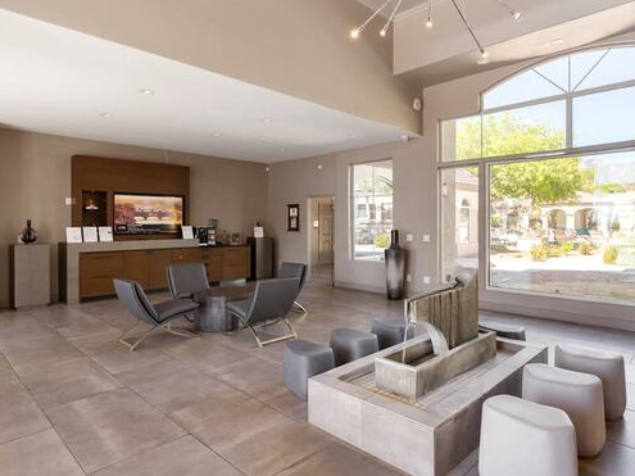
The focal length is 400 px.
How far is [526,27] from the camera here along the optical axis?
4.91m

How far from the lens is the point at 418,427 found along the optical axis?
228 cm

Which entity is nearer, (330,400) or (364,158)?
(330,400)

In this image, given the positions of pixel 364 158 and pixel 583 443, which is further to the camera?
pixel 364 158

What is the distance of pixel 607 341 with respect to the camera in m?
4.64

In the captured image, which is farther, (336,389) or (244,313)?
(244,313)

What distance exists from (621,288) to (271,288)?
485 cm

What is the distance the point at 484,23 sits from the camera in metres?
5.32

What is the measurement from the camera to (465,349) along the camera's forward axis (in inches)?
120

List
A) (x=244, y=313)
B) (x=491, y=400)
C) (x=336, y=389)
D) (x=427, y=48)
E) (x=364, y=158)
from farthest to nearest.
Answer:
(x=364, y=158)
(x=427, y=48)
(x=244, y=313)
(x=336, y=389)
(x=491, y=400)

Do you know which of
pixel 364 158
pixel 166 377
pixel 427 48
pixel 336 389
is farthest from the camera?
pixel 364 158

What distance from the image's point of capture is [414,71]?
6.38 m

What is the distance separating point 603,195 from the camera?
17.6 feet

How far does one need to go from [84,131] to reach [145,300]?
13.9 ft

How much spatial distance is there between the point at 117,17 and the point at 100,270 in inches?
207

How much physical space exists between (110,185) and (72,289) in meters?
2.13

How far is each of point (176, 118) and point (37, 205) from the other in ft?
11.2

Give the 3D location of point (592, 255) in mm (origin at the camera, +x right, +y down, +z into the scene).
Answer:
(4092, 266, 5536)

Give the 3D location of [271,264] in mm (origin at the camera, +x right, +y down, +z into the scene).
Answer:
(-1185, 706, 10708)

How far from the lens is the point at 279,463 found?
2521mm

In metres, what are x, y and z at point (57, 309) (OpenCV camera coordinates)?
(-4.32, 1.19, 7.09)

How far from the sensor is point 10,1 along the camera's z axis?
10.7 feet

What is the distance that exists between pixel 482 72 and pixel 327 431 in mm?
6065
